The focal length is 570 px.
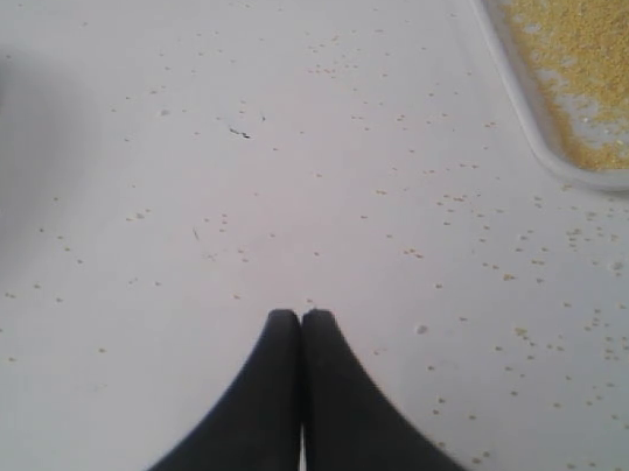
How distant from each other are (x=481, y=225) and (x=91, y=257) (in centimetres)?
18.3

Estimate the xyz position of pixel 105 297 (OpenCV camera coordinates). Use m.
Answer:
(-0.093, 0.028, 0.257)

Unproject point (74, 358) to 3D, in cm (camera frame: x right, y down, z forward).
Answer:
(-10.0, 5.1, 24.1)

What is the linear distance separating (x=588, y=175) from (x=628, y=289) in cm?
5.7

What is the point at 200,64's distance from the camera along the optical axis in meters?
0.35

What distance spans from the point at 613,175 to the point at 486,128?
0.06m

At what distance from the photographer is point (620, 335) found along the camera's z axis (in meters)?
0.24

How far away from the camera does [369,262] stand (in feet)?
0.85

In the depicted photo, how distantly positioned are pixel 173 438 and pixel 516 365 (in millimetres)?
134

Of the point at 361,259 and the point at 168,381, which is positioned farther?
the point at 361,259

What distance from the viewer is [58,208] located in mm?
288

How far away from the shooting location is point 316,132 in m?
0.31

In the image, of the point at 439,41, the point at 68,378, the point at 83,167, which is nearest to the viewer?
the point at 68,378

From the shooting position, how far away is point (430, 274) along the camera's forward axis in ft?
0.84

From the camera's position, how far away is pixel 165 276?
0.26 metres

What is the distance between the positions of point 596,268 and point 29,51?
0.35 m

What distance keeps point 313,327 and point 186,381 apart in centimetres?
14.1

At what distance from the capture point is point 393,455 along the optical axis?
71mm

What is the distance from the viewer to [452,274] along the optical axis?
255 mm

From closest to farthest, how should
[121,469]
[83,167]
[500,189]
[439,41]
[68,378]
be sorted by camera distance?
[121,469], [68,378], [500,189], [83,167], [439,41]

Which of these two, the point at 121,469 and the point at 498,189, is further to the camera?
the point at 498,189

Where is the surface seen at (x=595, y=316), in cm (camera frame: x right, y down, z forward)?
(11.3, 3.2, 24.1)

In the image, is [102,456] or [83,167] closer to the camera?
[102,456]
